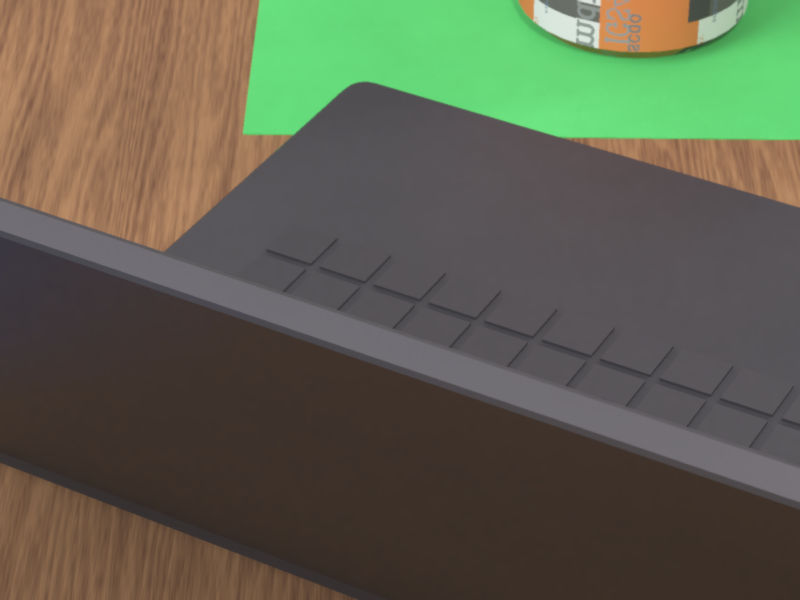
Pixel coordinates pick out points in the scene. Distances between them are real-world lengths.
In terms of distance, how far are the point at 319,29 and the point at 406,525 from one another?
0.37m

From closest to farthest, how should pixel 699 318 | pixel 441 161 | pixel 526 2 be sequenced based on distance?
pixel 699 318 → pixel 441 161 → pixel 526 2

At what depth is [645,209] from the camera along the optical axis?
33.41 inches

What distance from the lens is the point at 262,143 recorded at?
903mm

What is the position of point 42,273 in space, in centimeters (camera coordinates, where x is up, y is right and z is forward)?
(0.6, -7.5, 56.2)

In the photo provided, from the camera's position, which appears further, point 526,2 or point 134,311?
point 526,2

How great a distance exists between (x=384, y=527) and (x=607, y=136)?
0.984 ft

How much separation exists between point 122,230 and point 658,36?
0.672 ft

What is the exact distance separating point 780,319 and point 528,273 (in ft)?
0.26

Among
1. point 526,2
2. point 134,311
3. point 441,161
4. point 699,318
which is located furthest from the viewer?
point 526,2

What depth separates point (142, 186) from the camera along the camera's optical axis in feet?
2.90

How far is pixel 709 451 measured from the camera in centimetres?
48.9

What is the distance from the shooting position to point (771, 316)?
31.59 inches

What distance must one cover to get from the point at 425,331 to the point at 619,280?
0.07 m

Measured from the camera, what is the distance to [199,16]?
0.97m

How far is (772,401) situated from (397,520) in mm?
181

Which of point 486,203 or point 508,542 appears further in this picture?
point 486,203

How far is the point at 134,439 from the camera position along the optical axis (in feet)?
2.19

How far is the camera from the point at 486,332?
31.28 inches

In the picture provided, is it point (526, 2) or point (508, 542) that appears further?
point (526, 2)

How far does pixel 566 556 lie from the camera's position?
585 millimetres

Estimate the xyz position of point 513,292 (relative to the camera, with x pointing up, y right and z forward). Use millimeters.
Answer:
(2, 34, 813)

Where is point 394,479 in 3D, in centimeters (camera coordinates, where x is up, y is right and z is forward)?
(-3.9, -0.1, 59.0)
